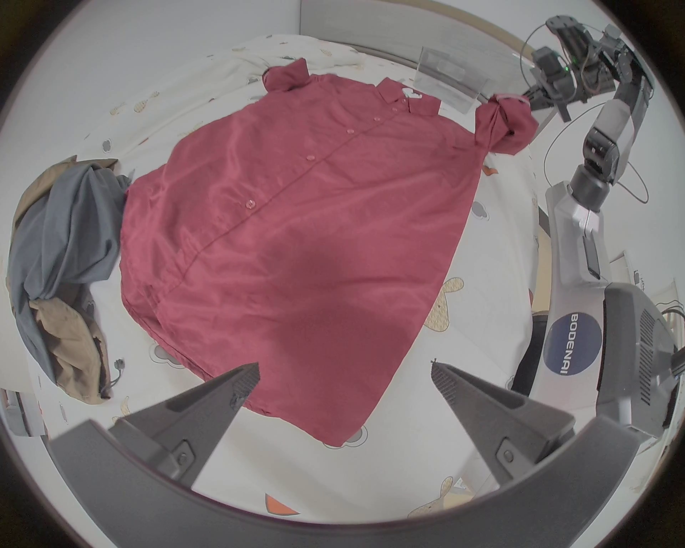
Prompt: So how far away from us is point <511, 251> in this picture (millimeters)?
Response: Maybe 230 millimeters.

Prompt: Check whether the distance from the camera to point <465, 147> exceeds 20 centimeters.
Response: Yes

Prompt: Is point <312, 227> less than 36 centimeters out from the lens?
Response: Yes

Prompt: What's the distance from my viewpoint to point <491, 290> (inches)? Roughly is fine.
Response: Point <491, 290> sits about 8 inches away.

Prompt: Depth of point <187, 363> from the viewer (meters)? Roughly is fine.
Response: It's roughly 0.13 meters from the lens.

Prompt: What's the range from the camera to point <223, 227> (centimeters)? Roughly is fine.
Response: Close to 18 centimeters.

